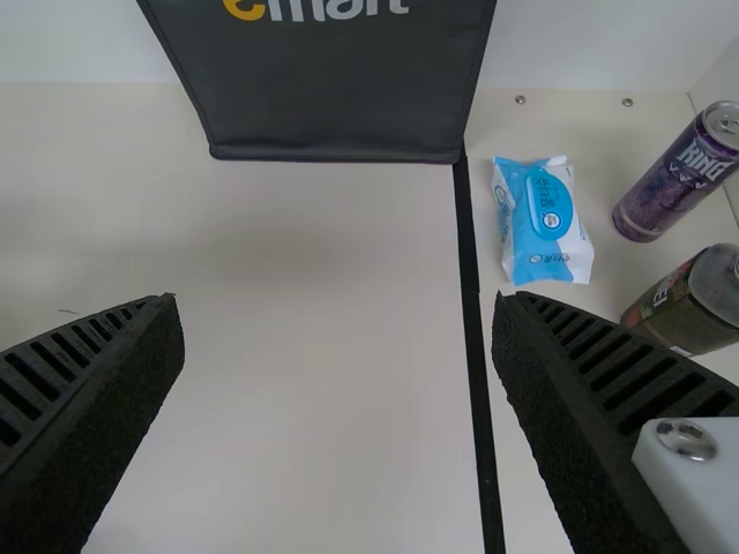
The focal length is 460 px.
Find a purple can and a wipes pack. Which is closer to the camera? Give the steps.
Purple can: at (701, 158), depth ≈ 38.0 cm
Wipes pack: at (547, 245), depth ≈ 44.0 cm
Comparison: 38.0 < 44.0
Closer to the camera: purple can
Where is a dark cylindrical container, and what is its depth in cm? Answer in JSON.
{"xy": [688, 312], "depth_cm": 35.2}
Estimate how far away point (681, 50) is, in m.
0.543
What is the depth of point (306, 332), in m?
0.453
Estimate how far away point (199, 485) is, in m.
0.394
